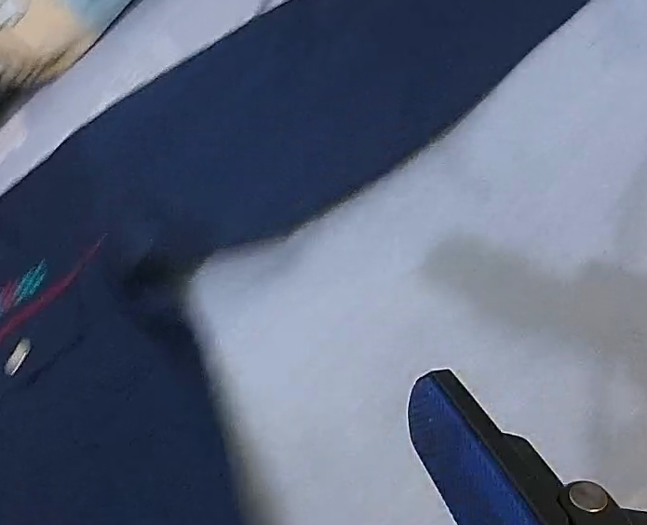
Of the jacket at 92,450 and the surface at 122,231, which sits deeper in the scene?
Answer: The surface at 122,231.
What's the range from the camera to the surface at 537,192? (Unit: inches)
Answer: 9.6 inches.
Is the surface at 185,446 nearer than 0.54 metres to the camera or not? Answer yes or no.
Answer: Yes.
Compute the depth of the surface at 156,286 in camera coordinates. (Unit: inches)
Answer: 12.6 inches.
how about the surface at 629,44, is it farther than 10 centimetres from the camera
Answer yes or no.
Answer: Yes.
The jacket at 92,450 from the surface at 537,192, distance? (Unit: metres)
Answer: 0.264 metres.
